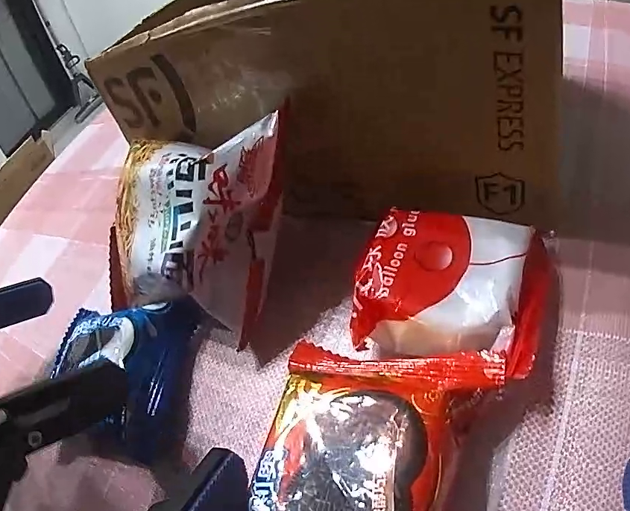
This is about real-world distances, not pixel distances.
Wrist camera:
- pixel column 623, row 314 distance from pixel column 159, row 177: 208 millimetres
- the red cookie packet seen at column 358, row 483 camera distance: 113 millimetres
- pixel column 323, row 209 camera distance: 240 millimetres
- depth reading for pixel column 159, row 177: 199 millimetres
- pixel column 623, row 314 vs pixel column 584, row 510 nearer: pixel column 584, row 510
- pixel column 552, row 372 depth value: 147 millimetres
